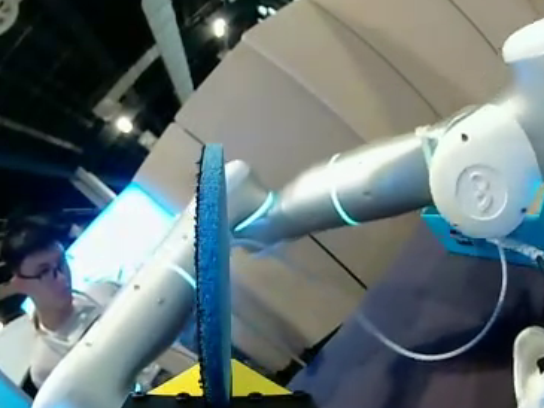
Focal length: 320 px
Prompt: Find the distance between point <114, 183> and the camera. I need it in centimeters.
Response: 643.3 cm or so.

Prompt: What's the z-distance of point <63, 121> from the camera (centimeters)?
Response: The depth is 519.3 cm.

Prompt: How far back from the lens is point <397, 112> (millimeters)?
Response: Looks like 2013 mm.

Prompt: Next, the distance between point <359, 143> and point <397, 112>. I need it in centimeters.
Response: Roughly 44.5 cm in a straight line.

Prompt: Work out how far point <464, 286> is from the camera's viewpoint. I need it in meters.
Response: Maybe 0.620 m.

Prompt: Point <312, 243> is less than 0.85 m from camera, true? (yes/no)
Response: no

